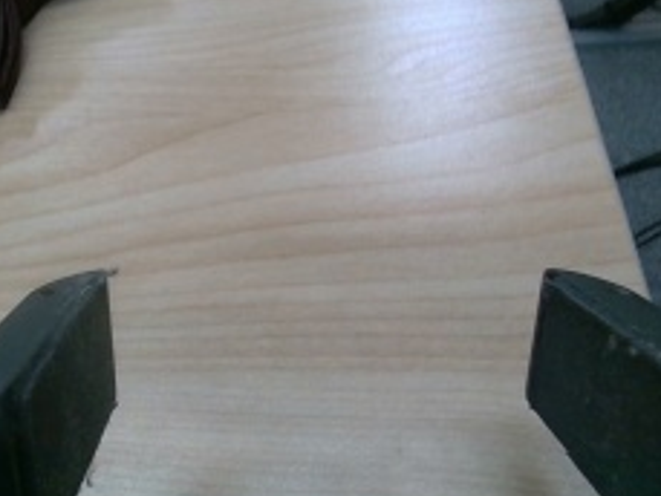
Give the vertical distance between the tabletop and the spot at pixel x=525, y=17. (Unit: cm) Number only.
0.0
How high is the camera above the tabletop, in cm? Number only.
11.9
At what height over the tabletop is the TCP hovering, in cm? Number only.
2.3
